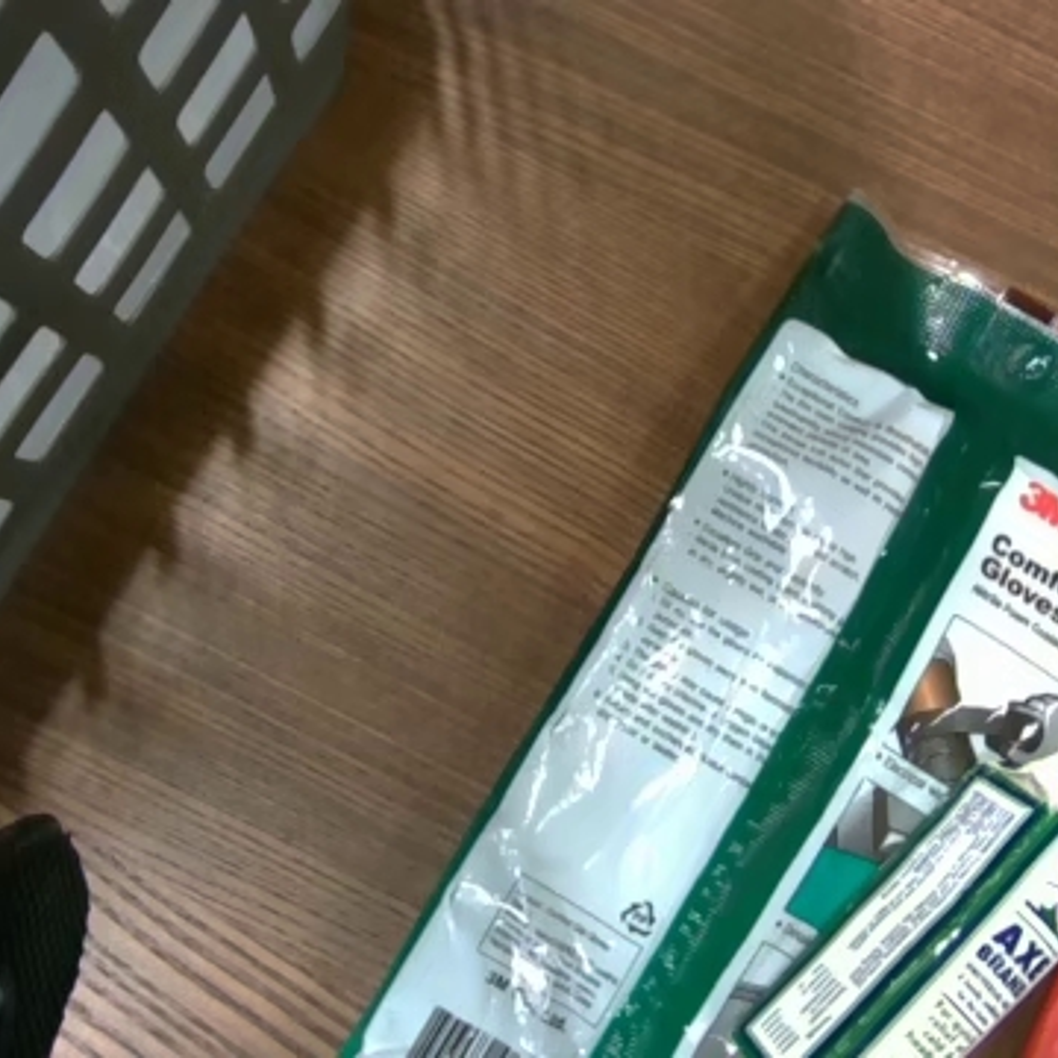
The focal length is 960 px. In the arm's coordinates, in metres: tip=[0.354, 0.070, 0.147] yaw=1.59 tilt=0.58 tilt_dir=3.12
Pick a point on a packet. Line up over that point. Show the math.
Packet: at (653, 827)
Going straight down, the gripper lands at: (560, 739)
Error right in the image ≈ 0.024 m
Error up in the image ≈ -0.020 m
Image right, in the arm's axes = (cos(yaw), sin(yaw)) = (cos(1.59), sin(1.59)) = (-0.019, 1.000)
Image up, in the arm's axes = (-sin(yaw), cos(yaw)) = (-1.000, -0.019)
Move = error right * image right + error up * image up = 0.024 * (-0.019, 1.000) + (-0.020) * (-1.000, -0.019) = (0.020, 0.024) m
New position = tip + move = (0.354, 0.070) + (0.020, 0.024) = (0.374, 0.094) m
Length of the move = sqrt(0.020^2 + 0.024^2) = 0.031 m
Lined up already (within 0.02 m)? 0.031 >= 0.02, so no
